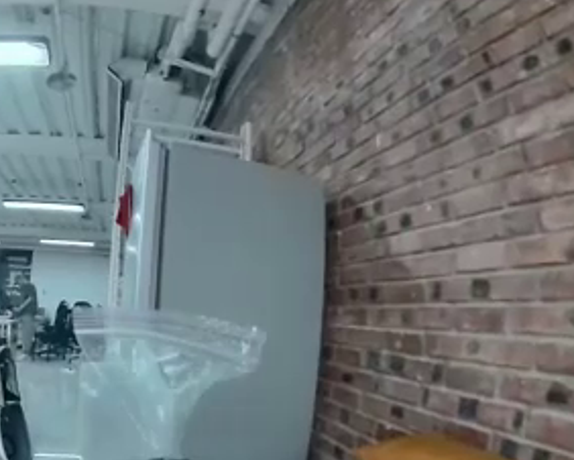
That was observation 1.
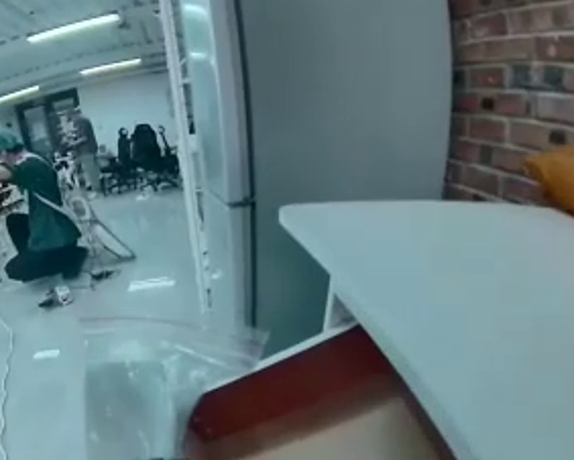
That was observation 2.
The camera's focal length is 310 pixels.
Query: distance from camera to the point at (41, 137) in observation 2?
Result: 3.52 meters
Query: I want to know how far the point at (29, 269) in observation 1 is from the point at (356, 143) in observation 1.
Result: 4.18 meters
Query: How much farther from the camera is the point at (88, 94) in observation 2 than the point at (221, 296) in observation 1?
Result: 3.04 meters
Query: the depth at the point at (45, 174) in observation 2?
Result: 1.45 meters
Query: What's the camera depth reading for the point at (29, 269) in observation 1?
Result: 3.09 meters
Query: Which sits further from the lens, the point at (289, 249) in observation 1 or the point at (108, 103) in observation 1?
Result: the point at (108, 103) in observation 1
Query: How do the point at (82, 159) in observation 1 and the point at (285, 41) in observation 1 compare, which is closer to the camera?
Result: the point at (285, 41) in observation 1
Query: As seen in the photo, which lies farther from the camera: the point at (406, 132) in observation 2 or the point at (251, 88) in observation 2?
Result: the point at (406, 132) in observation 2
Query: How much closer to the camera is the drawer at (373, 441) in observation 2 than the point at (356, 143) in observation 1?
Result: 0.71 meters
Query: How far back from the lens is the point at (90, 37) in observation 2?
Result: 3.50 meters
